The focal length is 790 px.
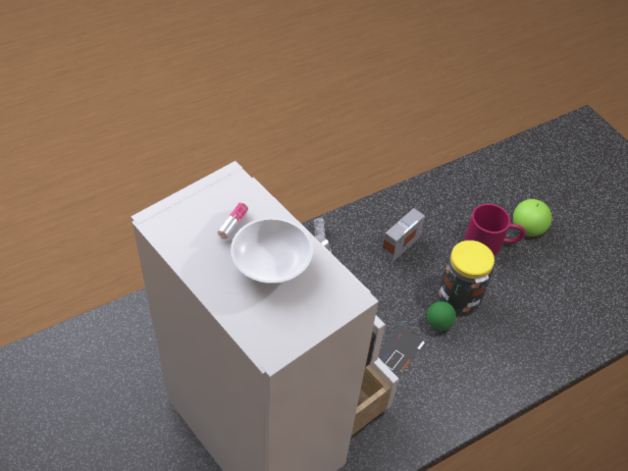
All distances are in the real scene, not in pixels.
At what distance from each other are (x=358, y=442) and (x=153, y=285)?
46.7cm

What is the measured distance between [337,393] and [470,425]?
0.391 m

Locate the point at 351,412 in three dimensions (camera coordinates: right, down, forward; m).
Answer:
(0.052, 0.245, 1.094)

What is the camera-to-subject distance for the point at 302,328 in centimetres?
86.2

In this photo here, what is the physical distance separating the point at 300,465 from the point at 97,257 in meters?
1.430

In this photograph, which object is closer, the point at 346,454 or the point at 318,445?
the point at 318,445

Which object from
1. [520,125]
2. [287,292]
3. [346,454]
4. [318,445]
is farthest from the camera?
[520,125]

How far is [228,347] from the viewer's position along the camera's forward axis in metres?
0.880

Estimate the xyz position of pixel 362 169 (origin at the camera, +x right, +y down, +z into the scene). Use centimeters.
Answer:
(16.2, -22.1, 263.7)

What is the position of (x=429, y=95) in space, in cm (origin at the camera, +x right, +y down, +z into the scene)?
(42.1, -51.1, 288.4)

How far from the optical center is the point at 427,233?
1550mm

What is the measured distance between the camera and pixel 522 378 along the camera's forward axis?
135.9 centimetres

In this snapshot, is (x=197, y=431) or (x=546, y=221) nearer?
(x=197, y=431)

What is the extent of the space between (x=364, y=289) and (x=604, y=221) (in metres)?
0.878

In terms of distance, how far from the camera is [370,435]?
1279mm

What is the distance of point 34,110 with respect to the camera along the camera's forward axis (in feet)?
8.968

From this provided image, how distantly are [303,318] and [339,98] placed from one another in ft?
6.782

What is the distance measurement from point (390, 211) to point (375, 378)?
0.437 metres

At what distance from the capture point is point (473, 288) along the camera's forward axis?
1363 mm

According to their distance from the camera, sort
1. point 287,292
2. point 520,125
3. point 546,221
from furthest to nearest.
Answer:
point 520,125, point 546,221, point 287,292

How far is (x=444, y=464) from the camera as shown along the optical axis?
2.006 meters

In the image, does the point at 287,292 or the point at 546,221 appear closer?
the point at 287,292

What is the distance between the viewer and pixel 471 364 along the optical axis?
1370 mm
